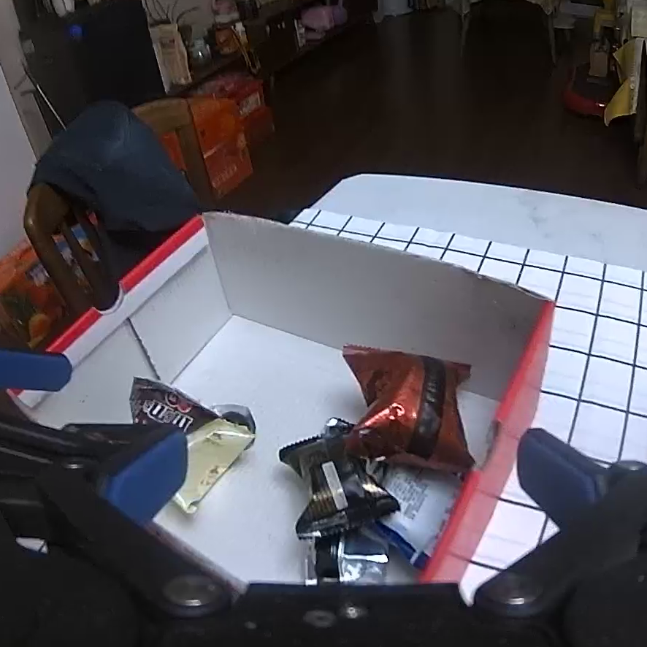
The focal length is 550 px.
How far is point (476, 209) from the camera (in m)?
0.565
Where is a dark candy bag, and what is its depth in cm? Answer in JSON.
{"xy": [412, 423], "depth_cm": 29.4}
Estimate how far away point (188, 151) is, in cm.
102.1
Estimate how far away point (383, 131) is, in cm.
242.2
